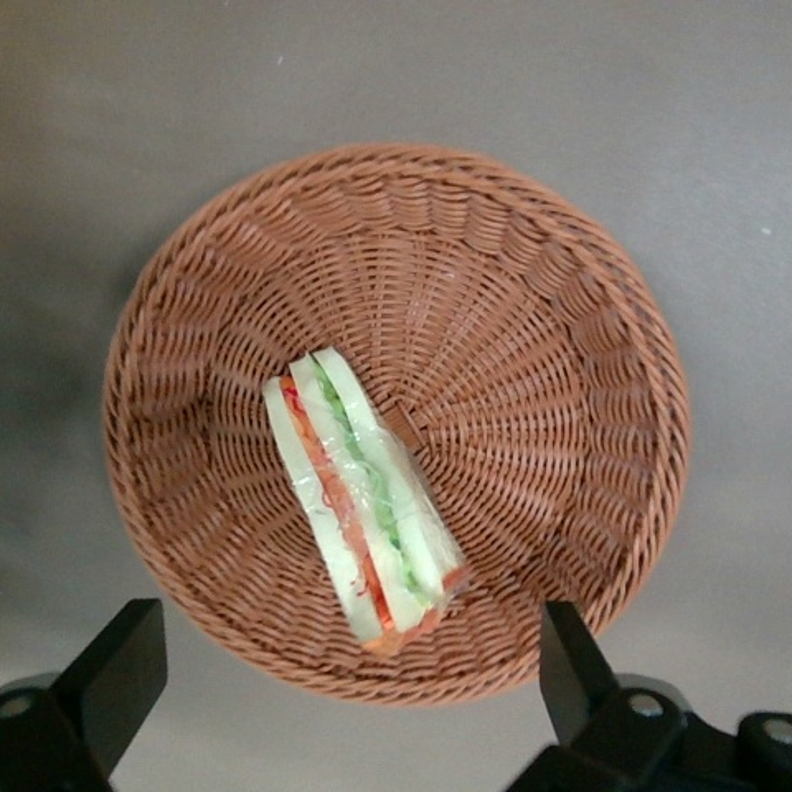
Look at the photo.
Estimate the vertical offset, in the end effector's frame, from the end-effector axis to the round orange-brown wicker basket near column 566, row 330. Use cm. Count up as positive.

6.1

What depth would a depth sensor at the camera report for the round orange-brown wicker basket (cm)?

34.0

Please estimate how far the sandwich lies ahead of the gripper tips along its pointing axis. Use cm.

12.5

